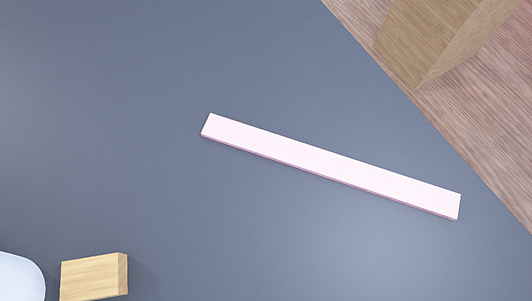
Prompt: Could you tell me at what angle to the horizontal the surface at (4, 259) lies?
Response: 88 deg.

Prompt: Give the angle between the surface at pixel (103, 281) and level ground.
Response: 0 deg.

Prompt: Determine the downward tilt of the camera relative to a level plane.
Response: 68 deg.

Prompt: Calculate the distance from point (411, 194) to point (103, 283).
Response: 31.6 cm.

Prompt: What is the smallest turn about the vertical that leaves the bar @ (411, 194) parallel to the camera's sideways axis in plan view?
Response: 20 deg.

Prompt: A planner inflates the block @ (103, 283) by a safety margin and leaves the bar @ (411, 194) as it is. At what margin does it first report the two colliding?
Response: 14.7 cm.

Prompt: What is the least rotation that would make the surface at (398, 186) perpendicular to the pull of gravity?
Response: 0 deg.

